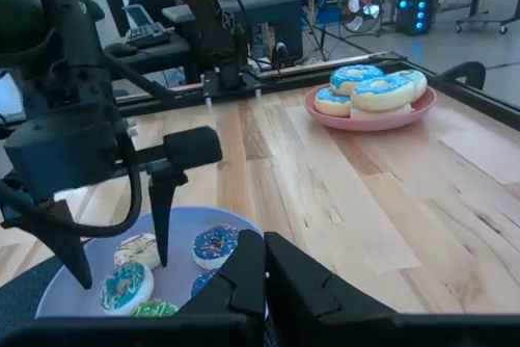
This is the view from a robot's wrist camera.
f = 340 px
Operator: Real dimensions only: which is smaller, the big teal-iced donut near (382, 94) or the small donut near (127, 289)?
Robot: The small donut.
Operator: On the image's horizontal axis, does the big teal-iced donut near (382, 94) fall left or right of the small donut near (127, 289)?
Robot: Right.
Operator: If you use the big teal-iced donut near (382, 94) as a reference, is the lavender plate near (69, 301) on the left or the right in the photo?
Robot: Left.
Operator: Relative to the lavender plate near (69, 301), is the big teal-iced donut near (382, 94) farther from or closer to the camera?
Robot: Farther.
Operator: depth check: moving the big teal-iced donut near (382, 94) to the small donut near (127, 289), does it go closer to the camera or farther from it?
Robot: Closer.
